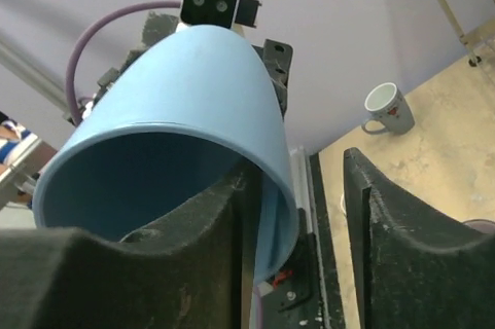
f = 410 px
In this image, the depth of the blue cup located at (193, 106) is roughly 11.3 cm.
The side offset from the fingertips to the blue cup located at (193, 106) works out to 3.0 cm to the left.
